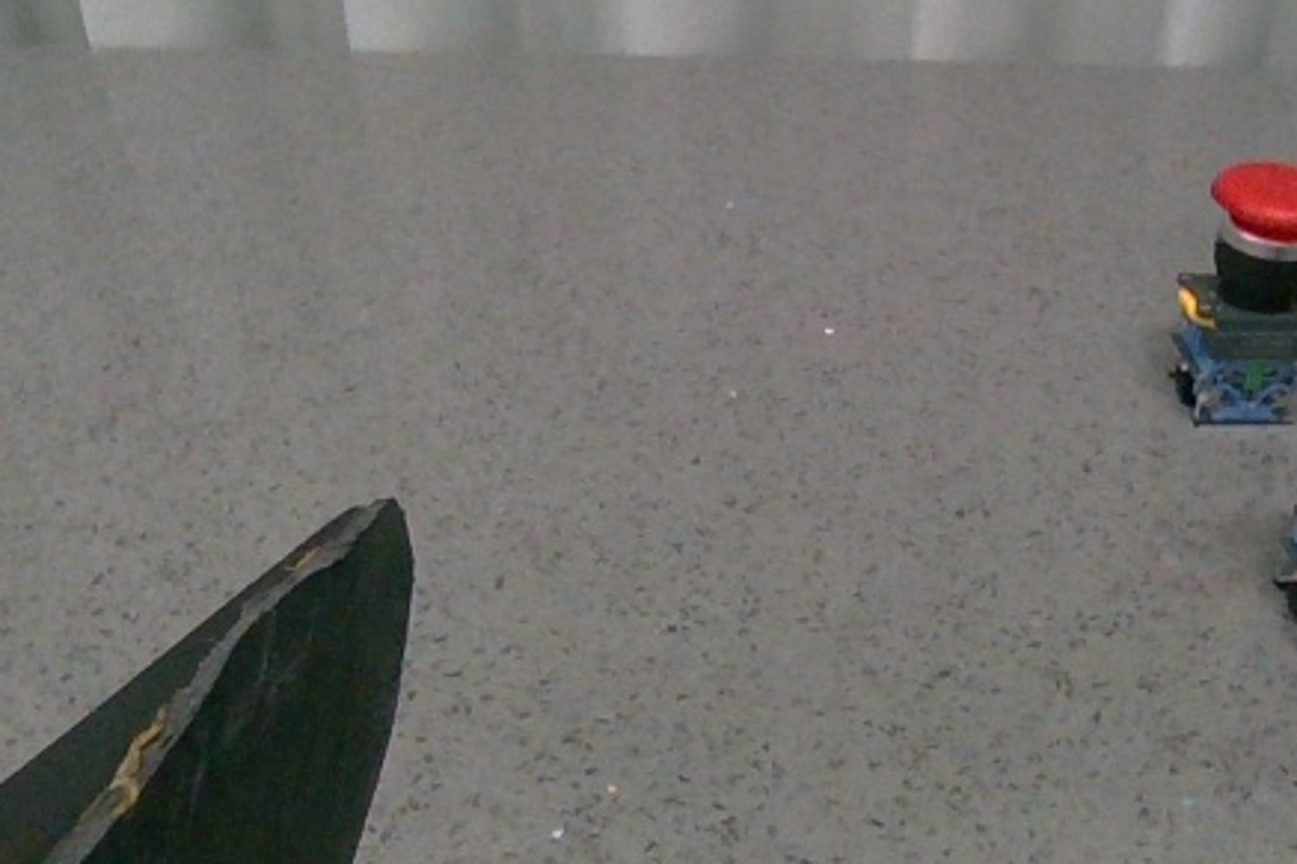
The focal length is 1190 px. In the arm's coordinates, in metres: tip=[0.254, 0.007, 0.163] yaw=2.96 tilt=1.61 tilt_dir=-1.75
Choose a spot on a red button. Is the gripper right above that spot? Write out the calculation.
Red button: pixel (1256, 286)
Where the gripper would land: below the picture
Gap right in the picture ≈ 0.140 m
Gap up in the picture ≈ 0.230 m
Picture right, in the arm's axes = (cos(yaw), sin(yaw)) = (cos(2.96), sin(2.96)) = (-0.984, 0.181)
Picture up, in the arm's axes = (-sin(yaw), cos(yaw)) = (-0.181, -0.984)
Move = gap right × picture right + gap up × picture up = 0.140 × (-0.984, 0.181) + 0.230 × (-0.181, -0.984) = (-0.179, -0.201) m
Target = tip + move = (0.254, 0.007) + (-0.179, -0.201) = (0.075, -0.194) m
Length of the move = √((-0.179)² + (-0.201)²) = 0.269 m
Lined up (within 0.02 m)? 0.269 ≥ 0.02, so no
